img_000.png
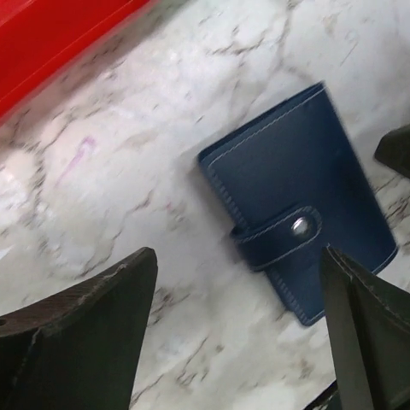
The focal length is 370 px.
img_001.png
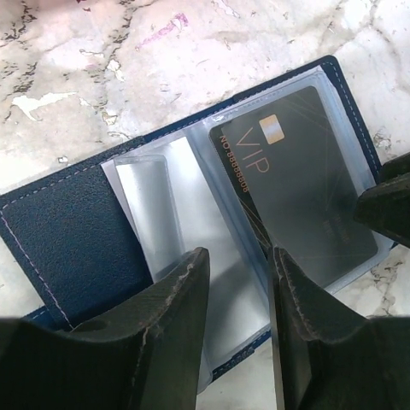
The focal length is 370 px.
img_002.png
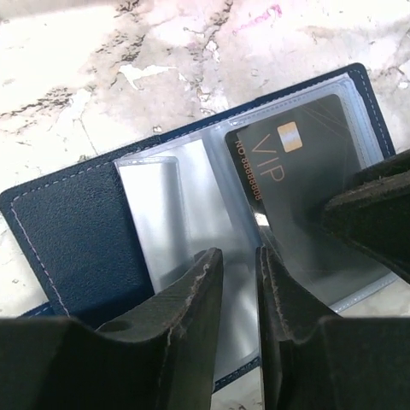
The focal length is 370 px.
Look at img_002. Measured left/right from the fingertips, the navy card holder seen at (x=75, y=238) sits 0.059 meters to the left.
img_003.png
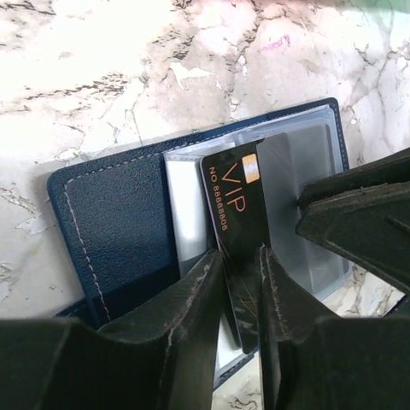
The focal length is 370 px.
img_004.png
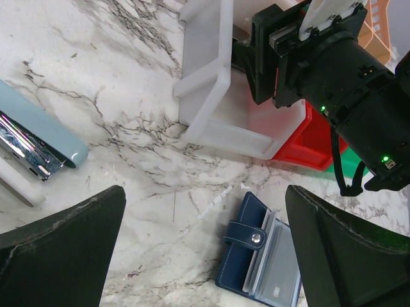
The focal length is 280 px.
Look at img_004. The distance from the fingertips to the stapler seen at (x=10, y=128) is 0.131 meters.
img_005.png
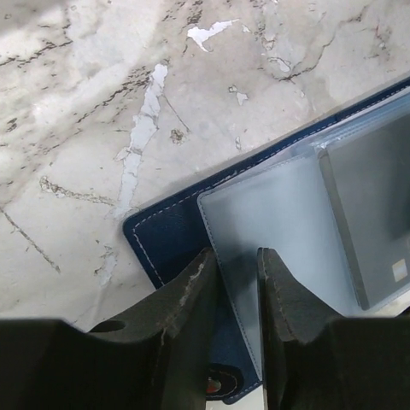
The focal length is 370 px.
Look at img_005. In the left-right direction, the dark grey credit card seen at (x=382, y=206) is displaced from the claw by 0.069 meters to the right.
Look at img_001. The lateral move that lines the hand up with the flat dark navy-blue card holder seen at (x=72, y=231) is 0.060 meters to the left.
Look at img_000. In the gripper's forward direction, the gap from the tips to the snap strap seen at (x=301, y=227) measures 0.027 meters.
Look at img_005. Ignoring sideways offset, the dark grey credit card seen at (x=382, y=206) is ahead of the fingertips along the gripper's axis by 0.036 meters.
